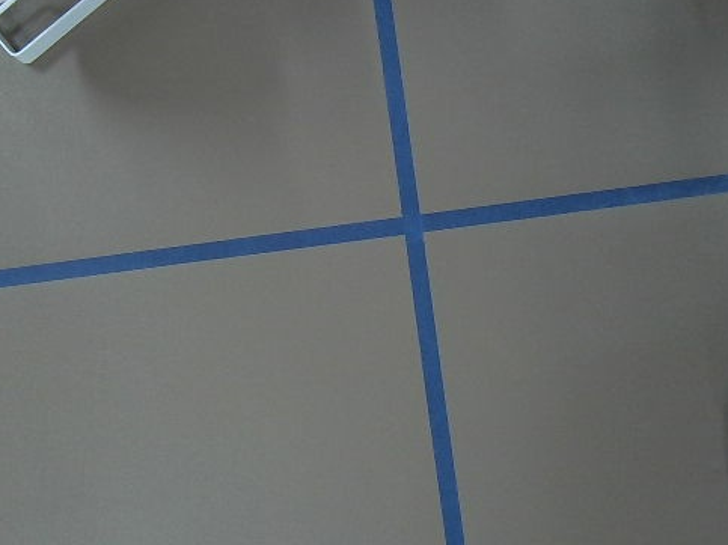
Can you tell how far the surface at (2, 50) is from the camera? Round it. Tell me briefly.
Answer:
I'd estimate 39 centimetres.
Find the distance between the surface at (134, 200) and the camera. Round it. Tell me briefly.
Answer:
I'd say 39 centimetres.
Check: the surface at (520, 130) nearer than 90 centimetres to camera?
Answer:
yes
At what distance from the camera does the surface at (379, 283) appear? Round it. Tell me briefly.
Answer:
The surface at (379, 283) sits about 38 centimetres away.
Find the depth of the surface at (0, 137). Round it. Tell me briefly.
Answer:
Approximately 39 centimetres.
